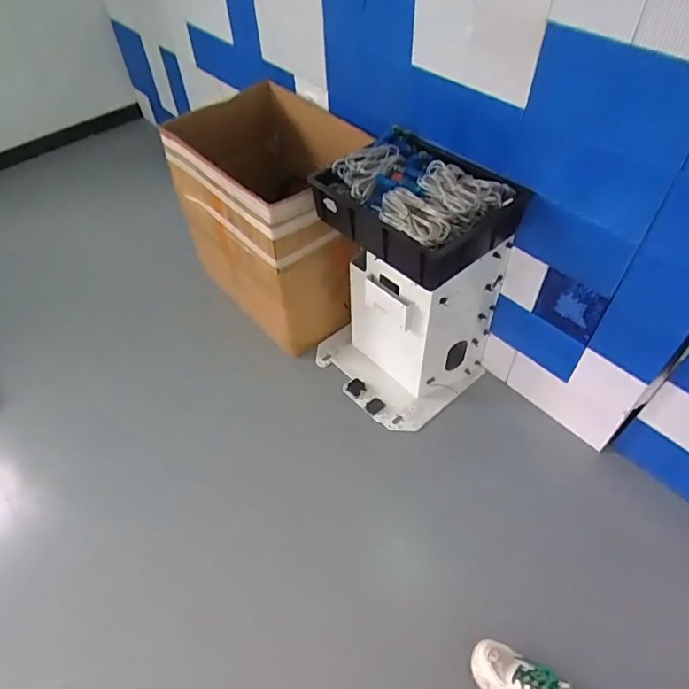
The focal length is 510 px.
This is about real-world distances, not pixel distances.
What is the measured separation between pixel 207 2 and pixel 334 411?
1.270 m

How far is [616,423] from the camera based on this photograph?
48.06 inches

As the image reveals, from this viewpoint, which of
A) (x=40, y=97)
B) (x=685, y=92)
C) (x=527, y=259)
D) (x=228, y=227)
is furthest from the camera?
(x=40, y=97)

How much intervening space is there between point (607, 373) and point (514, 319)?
24.2 centimetres

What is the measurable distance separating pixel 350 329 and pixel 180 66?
1228 millimetres

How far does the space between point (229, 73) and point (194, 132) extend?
0.998 ft

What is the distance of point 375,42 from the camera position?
111.5 cm

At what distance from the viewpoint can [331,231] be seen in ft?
3.807

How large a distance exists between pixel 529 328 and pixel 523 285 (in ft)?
0.400

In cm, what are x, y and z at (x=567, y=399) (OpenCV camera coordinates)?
(55.5, 13.8, 126.4)

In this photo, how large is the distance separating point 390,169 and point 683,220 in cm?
55.3

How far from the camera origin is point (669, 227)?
90.8 cm

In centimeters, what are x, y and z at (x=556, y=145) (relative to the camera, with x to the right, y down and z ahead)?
(39.0, -36.6, 93.4)

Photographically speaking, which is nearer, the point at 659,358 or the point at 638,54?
the point at 638,54

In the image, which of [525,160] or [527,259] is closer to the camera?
[525,160]

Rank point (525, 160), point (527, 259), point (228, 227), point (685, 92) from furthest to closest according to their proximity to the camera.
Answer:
1. point (228, 227)
2. point (527, 259)
3. point (525, 160)
4. point (685, 92)

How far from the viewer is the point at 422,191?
1.000m

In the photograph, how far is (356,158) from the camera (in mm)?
1096

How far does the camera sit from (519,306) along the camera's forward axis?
1219mm

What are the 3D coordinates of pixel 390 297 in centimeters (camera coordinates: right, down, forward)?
(10.8, -11.0, 118.2)

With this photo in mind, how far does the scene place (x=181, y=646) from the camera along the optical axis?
3.236 feet

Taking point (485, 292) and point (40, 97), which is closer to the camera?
point (485, 292)

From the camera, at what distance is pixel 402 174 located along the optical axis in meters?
1.057
